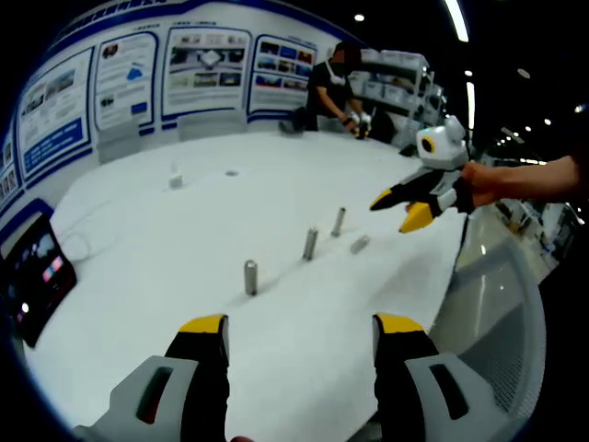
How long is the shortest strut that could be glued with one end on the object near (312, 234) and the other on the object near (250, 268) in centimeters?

9.6

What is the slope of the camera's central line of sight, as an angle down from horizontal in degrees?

35

